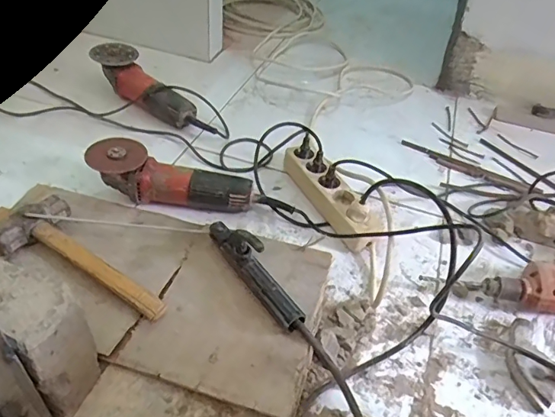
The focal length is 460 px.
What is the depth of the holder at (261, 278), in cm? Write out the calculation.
Endpoints: (217, 221), (296, 328)
Physical size: about 17.6 cm
Apparent size = sqrt((296 - 217)^2 + (328 - 221)^2) = 133 px
Depth = focal length * physical size / apparent size = 460 * 17.6 / 133 = 60.9 cm
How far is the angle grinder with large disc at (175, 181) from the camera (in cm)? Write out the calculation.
Endpoints: (85, 153), (248, 209)
Physical size: about 28.4 cm
Apparent size = sqrt((248 - 85)^2 + (209 - 153)^2) = 172 px
Depth = focal length * physical size / apparent size = 460 * 28.4 / 172 = 76.0 cm
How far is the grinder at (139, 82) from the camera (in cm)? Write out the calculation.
Endpoints: (98, 44), (184, 127)
Physical size: about 25.0 cm
Apparent size = sqrt((184 - 98)^2 + (127 - 44)^2) = 120 px
Depth = focal length * physical size / apparent size = 460 * 25.0 / 120 = 95.8 cm
